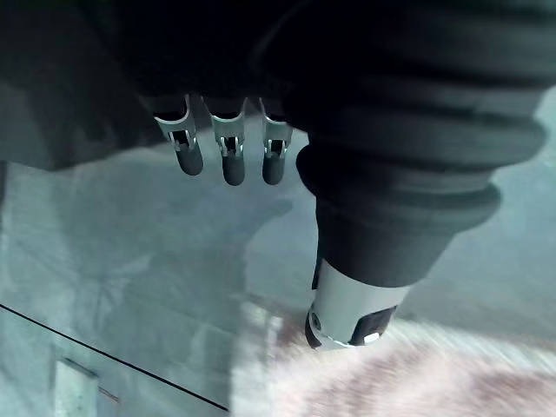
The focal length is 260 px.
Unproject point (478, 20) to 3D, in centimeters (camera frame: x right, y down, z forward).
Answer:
(2.7, -2.7, 3.5)

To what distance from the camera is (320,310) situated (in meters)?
0.10

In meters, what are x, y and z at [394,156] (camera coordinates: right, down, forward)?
(0.022, -0.012, 0.053)

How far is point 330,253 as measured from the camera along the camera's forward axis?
7.9 cm

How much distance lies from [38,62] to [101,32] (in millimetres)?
177

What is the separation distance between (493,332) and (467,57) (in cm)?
14.1

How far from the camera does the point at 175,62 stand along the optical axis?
0.07 metres

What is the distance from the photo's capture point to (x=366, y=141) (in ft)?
0.18

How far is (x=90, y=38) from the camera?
15.6 centimetres

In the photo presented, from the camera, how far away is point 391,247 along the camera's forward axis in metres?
0.07

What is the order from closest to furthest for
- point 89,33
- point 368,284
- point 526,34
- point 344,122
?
point 526,34, point 344,122, point 368,284, point 89,33

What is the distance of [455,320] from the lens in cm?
13.4

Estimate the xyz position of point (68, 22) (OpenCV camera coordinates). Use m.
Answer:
(-0.118, -0.107, 0.143)

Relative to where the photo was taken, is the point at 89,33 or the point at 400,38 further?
the point at 89,33

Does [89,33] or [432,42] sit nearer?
[432,42]

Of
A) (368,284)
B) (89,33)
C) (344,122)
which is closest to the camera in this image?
(344,122)

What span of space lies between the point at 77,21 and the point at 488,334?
0.27m

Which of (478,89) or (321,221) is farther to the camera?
(321,221)

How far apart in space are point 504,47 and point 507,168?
0.13 m

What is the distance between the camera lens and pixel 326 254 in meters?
0.08

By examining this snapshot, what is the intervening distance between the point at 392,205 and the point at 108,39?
0.07 m

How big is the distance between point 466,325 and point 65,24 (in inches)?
10.54

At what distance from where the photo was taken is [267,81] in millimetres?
63
